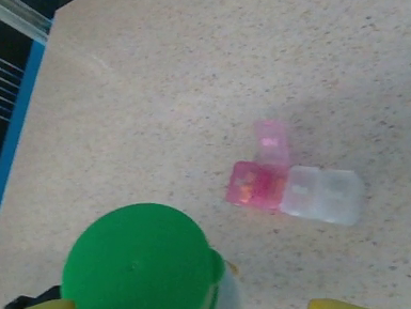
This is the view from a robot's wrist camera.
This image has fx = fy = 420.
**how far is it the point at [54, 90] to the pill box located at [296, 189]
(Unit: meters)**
0.518 m.

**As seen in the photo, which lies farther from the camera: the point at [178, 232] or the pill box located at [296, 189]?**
The pill box located at [296, 189].

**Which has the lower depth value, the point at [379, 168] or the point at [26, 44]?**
The point at [379, 168].

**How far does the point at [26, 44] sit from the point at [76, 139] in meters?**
0.367 m.

